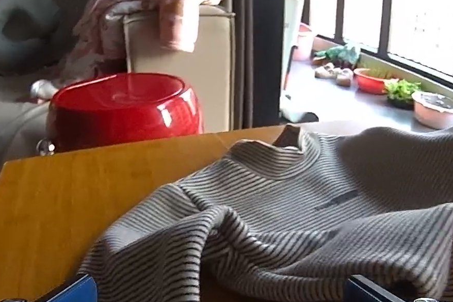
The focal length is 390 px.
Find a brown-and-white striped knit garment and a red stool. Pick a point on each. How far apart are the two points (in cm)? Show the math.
Brown-and-white striped knit garment: at (365, 205), depth ≈ 33.1 cm
Red stool: at (118, 108), depth ≈ 50.5 cm
Gap in the image plane ≈ 29.3 cm
Depth gap = 50.5 − 33.1 = 17.4 cm
Straight-line distance = √(gap in the image plane² + depth gap²) = √(29.3² + 17.4²) = 34.1 cm
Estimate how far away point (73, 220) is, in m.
0.325
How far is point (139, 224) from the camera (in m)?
0.287
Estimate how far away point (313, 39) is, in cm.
357.2
